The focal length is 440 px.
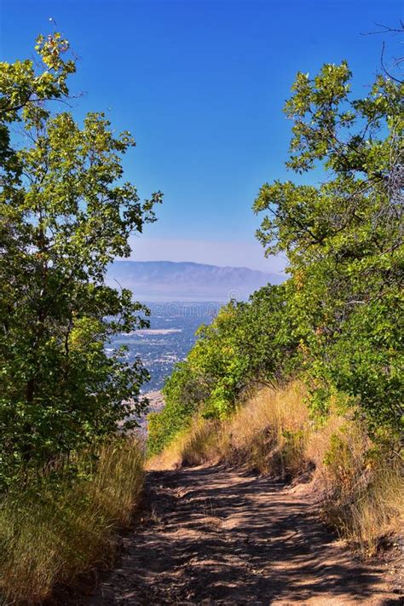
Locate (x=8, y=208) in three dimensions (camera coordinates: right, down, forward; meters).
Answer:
(-2.65, -1.30, 6.02)

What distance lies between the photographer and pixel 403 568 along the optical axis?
4094 millimetres

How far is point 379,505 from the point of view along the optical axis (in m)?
4.86

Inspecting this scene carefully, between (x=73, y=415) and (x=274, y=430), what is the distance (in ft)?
20.2

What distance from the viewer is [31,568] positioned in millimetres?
3762

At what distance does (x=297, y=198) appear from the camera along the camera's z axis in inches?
399

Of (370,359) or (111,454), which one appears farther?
(111,454)

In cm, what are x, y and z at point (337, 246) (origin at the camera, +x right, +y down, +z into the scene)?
(176, -73, 568)

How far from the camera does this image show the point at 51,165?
644 cm

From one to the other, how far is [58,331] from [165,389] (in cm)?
1828

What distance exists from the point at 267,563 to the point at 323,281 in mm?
4619

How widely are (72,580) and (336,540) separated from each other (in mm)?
2959

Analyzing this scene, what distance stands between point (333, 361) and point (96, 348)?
3.44 metres

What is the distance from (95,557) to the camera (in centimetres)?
475

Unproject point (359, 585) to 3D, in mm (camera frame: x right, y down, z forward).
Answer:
(1433, 2571, 4004)

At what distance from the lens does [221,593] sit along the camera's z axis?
4.26 metres

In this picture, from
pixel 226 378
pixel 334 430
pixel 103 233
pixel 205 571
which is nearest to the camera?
pixel 205 571

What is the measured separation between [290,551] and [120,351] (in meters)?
3.57

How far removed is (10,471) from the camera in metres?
4.48

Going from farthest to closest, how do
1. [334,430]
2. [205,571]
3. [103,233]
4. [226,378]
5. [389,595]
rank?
[226,378] → [334,430] → [103,233] → [205,571] → [389,595]

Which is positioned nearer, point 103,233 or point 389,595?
point 389,595

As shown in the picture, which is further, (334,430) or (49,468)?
(334,430)

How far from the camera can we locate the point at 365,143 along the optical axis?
851 centimetres
